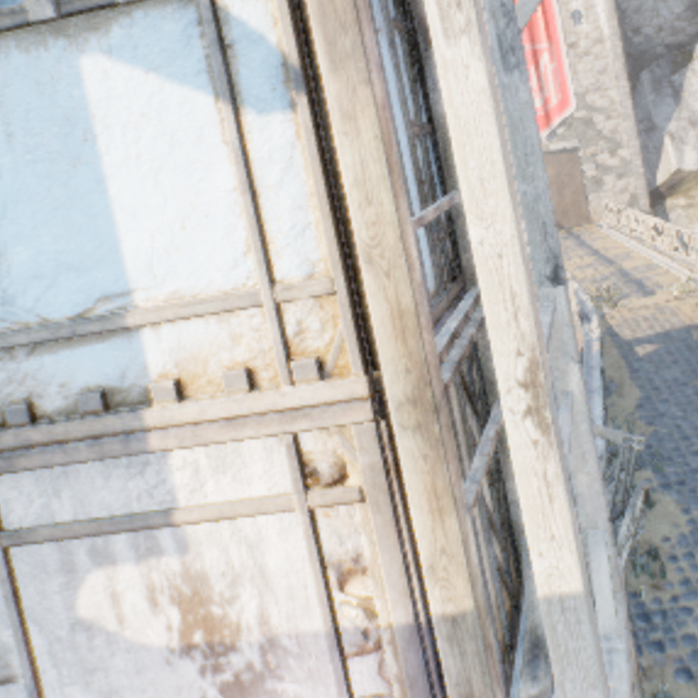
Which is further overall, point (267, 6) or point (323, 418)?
point (323, 418)

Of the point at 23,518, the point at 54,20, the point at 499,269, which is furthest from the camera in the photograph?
the point at 23,518

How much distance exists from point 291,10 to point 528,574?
5.25m

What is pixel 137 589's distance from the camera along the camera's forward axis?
5.38 meters

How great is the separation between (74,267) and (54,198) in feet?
1.35

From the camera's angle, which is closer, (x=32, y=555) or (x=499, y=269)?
(x=499, y=269)

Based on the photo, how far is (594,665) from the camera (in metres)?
4.42

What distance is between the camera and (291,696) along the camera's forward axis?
5.27 m

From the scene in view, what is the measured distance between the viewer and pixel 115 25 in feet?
14.5

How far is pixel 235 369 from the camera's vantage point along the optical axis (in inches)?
187

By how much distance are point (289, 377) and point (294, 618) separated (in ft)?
4.84

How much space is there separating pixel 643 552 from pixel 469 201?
10.2 meters

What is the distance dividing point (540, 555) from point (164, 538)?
226cm

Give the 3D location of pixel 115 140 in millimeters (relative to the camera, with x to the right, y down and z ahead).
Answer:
(-1297, -1215, 4605)

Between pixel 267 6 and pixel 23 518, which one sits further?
pixel 23 518

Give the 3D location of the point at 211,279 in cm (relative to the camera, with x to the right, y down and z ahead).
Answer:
(-75, -43, 467)

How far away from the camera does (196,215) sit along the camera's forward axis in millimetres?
4590

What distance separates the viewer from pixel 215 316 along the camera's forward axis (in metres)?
4.73

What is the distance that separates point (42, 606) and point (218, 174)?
2.94m

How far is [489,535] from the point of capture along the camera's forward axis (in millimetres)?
6735

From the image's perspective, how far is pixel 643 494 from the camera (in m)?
10.2

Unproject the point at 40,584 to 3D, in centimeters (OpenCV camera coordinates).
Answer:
(-180, 135, 557)

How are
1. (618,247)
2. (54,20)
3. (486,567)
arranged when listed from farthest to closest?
1. (618,247)
2. (486,567)
3. (54,20)
